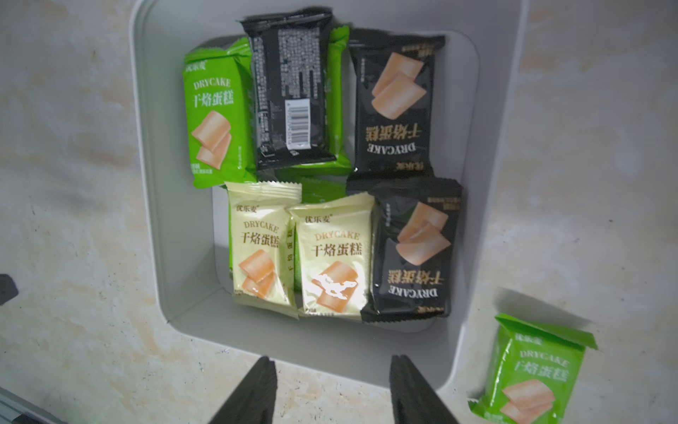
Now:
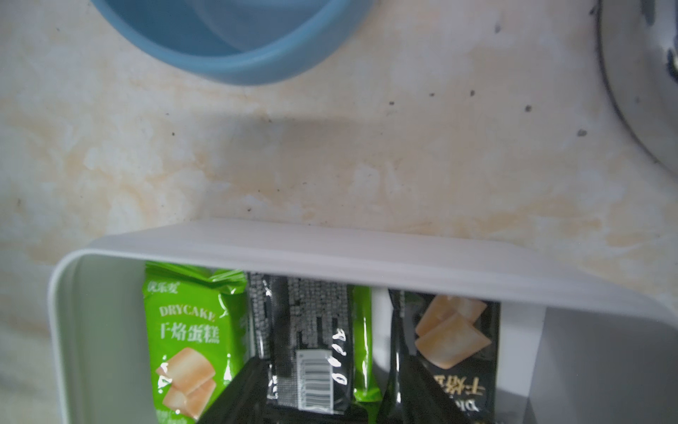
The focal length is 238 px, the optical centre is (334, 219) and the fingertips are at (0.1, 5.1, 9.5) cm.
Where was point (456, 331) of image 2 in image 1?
[401, 88]
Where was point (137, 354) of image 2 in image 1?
[179, 128]
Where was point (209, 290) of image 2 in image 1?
[226, 62]
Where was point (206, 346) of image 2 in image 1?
[224, 108]
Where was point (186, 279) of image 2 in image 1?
[211, 58]
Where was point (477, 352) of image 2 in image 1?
[417, 102]
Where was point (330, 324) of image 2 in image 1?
[308, 77]
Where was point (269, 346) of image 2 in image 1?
[266, 98]
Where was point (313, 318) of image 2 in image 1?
[296, 73]
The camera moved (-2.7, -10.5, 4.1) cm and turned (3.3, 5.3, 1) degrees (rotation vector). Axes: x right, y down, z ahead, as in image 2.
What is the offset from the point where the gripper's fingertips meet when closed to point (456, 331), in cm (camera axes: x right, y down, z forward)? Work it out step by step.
Match in image 1: (401, 88)
Lens distortion: small, but non-square pixels can throw off triangulation
Depth: about 9.9 cm
Right of the camera: about 5.1 cm
Down from the camera: about 4.3 cm
From the fingertips = (right, down, depth) - fingertips = (5.1, 4.3, 9.9) - (0.1, 5.1, 9.5) = (5.0, -0.8, 0.4) cm
Between the fingers? no
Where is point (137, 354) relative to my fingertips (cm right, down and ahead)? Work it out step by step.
Match in image 1: (179, 128)
Lens distortion: small, but non-square pixels can throw off triangulation
Depth: about 10.5 cm
Right of the camera: about -8.7 cm
Down from the camera: about 5.5 cm
From the fingertips = (right, down, depth) - fingertips = (-8.7, 5.5, 10.5) - (0.1, 5.1, 9.5) = (-8.8, 0.4, 1.0) cm
Between the fingers? no
